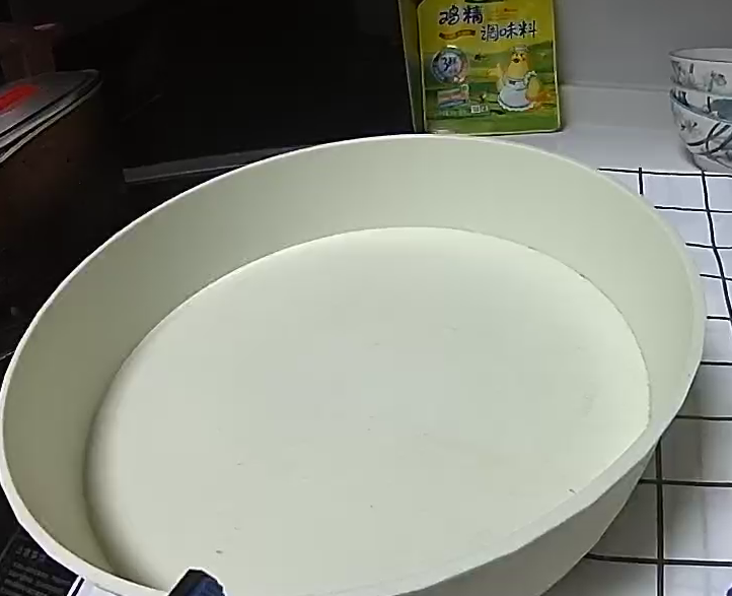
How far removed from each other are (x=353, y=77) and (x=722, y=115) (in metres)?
0.315

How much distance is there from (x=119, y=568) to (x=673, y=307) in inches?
9.41

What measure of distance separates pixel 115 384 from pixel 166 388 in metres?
0.035

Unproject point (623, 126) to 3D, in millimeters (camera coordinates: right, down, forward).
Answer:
(239, -173, 549)

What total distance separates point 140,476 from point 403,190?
0.219 metres

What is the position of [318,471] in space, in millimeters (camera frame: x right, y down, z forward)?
(-20, 67, 237)

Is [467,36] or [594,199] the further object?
[467,36]

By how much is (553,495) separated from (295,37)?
18.55 inches

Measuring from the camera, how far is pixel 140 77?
0.601 meters

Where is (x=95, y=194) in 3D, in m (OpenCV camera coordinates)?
(-0.177, -0.072, 0.376)

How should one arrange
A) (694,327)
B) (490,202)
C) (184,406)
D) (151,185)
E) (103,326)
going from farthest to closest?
(151,185), (490,202), (103,326), (184,406), (694,327)

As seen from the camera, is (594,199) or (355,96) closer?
(594,199)

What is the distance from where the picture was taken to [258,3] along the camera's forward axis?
1.717 feet

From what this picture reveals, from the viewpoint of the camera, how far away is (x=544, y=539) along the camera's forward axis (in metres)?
0.136

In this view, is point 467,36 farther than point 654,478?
Yes

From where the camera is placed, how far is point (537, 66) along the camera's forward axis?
21.01 inches

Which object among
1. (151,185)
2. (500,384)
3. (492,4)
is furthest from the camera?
(151,185)

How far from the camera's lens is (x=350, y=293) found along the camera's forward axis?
33.4cm

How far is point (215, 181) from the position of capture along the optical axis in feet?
1.167

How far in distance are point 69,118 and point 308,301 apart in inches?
7.50

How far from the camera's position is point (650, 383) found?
0.788ft

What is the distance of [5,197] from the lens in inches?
12.39

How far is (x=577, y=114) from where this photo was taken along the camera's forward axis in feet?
1.839
